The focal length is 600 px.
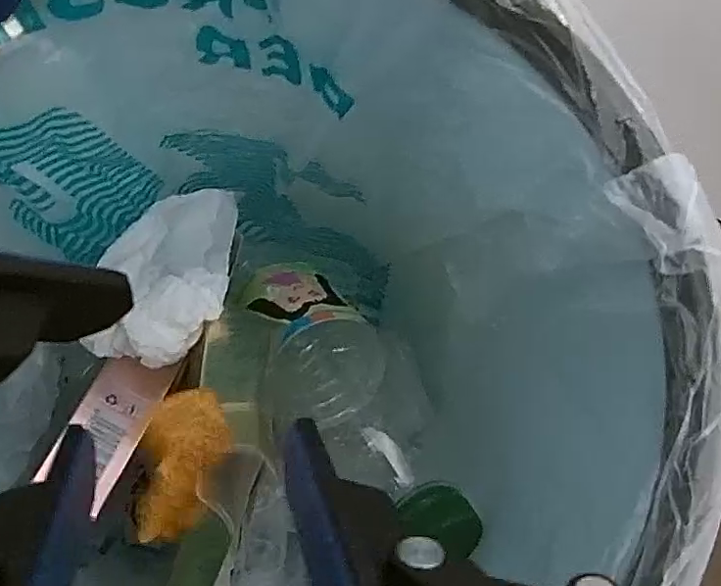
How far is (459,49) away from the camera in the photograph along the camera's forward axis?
0.492 feet

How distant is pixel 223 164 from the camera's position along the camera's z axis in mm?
214

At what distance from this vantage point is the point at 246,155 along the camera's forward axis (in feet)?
0.70

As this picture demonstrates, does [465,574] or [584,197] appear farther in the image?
[584,197]

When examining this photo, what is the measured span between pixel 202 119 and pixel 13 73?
67 millimetres

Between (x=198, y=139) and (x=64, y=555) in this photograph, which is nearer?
(x=64, y=555)

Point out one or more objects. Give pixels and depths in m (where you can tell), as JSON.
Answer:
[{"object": "trash bin", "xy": [684, 276], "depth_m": 0.120}, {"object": "orange scrap", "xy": [189, 449]}]

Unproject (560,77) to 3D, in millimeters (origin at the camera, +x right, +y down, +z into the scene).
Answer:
(51, -50, 132)

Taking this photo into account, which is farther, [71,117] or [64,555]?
[71,117]

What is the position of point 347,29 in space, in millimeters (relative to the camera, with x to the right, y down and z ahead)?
(0, -76, 162)

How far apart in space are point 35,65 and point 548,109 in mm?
147

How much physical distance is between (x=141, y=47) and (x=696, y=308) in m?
0.17

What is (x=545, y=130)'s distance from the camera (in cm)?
14.6

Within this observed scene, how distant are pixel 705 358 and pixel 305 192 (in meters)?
0.16

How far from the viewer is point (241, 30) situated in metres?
0.17

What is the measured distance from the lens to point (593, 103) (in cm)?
12.9

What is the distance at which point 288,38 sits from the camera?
170mm

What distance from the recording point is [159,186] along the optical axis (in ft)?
0.70
